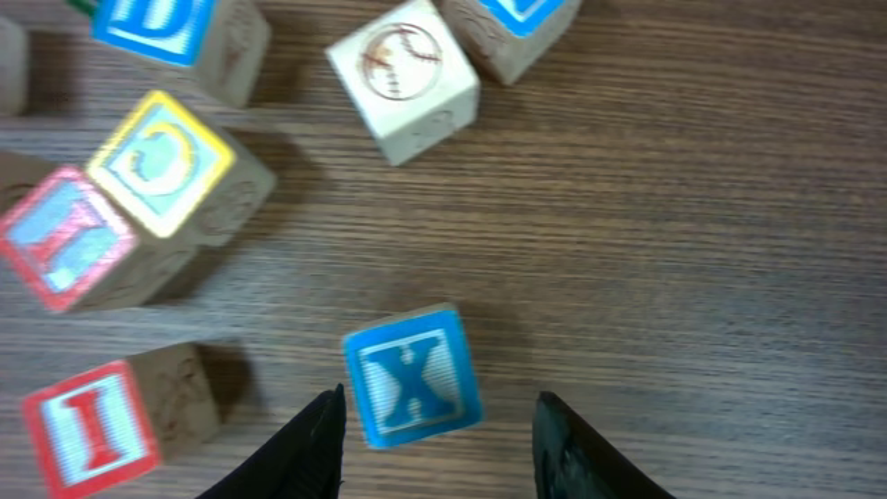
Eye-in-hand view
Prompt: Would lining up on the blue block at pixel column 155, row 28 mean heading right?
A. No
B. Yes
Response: A

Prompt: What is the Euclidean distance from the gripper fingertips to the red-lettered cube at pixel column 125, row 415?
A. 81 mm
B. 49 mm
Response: A

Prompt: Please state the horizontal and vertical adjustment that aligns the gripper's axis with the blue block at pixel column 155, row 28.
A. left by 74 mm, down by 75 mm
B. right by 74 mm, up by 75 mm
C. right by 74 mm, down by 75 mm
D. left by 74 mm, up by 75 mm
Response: D

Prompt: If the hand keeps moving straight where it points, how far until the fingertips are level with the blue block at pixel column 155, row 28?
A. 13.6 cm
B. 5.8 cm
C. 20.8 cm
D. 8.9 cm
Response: B

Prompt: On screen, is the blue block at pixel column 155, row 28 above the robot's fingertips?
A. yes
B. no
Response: A

